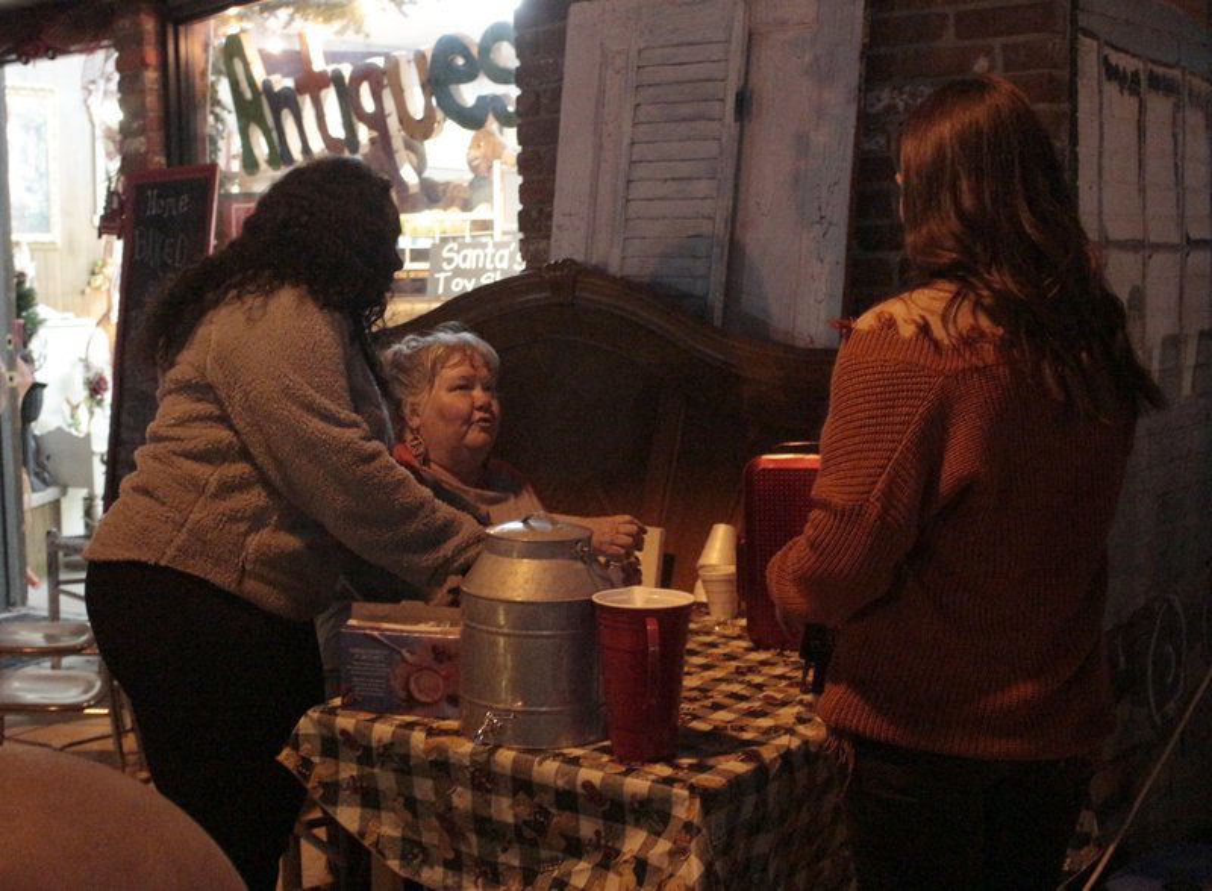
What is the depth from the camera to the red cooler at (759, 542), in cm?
231.8
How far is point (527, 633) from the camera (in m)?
1.827
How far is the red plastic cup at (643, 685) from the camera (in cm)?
176.7
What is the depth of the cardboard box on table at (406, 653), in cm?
203.7
